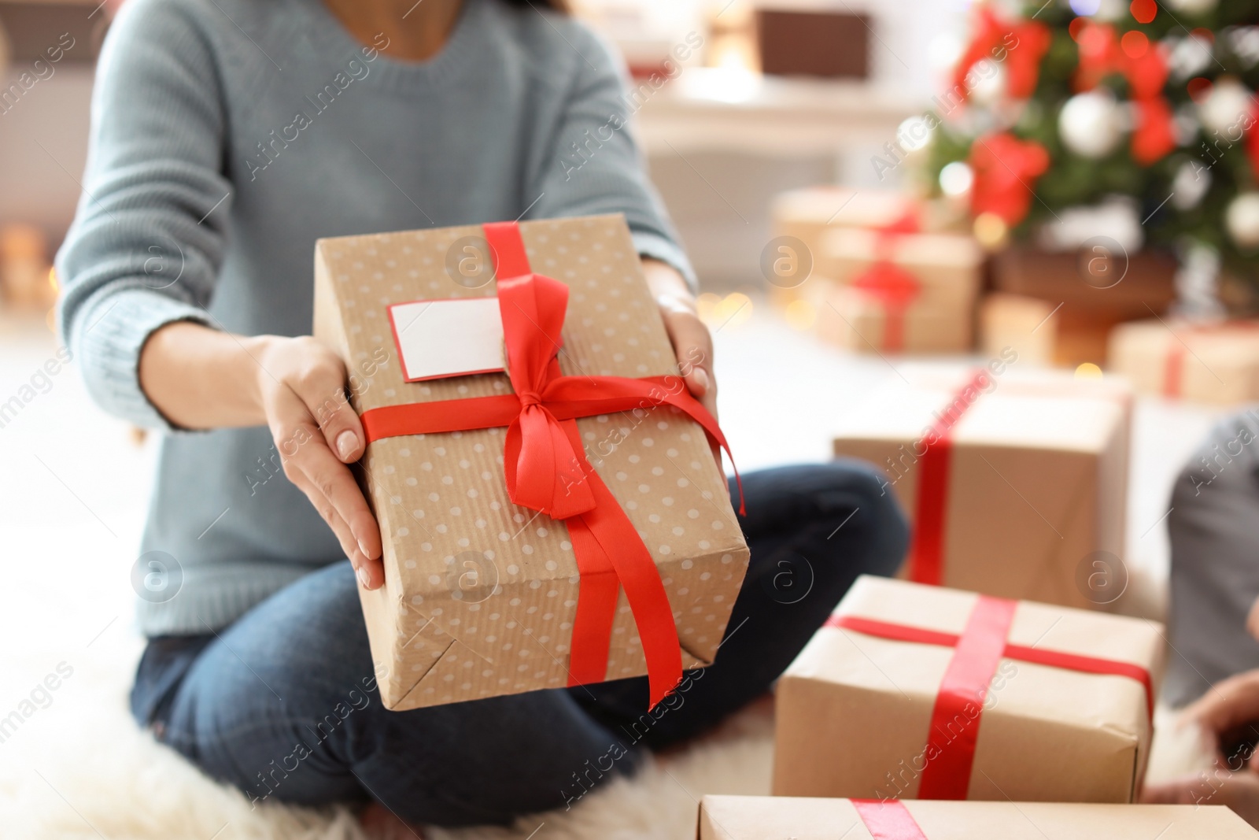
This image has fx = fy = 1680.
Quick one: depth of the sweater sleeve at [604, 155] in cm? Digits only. 126
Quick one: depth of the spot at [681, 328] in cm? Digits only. 100
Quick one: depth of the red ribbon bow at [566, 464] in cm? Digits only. 91
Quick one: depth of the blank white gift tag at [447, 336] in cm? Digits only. 94
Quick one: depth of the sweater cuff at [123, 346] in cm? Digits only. 100
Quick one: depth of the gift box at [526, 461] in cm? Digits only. 90
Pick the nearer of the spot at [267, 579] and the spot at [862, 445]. spot at [267, 579]
